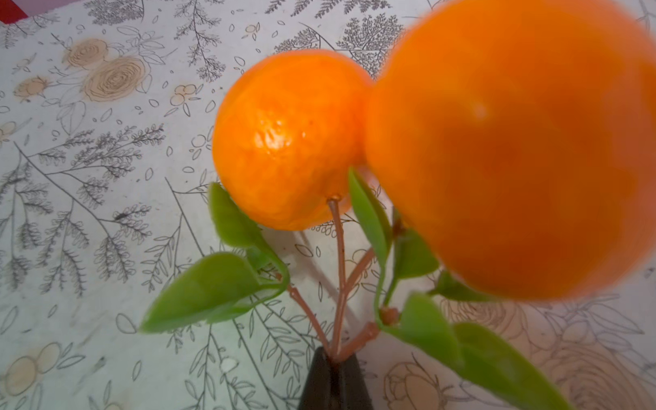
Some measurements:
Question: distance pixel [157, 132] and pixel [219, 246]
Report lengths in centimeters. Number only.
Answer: 8.1

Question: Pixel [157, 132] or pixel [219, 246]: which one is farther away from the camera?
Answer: pixel [157, 132]

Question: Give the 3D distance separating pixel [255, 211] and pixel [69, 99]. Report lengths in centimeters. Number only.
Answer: 16.8

